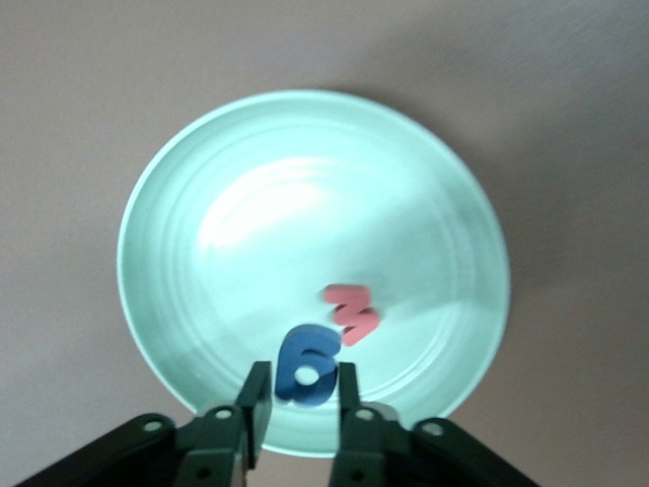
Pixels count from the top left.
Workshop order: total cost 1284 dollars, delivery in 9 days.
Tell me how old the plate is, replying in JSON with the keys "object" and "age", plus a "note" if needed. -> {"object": "plate", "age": null, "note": "can't tell from the photo"}
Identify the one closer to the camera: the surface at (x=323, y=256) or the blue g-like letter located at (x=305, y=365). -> the blue g-like letter located at (x=305, y=365)
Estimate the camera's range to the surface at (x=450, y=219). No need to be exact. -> 19 cm
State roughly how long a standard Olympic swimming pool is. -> A standard Olympic swimming pool is 50 metres long.
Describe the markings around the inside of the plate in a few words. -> Faint concentric circular ridges
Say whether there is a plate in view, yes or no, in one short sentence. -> Yes, there is a plate in view.
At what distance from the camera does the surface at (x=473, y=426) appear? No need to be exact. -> 24 cm
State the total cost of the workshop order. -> 1284 dollars
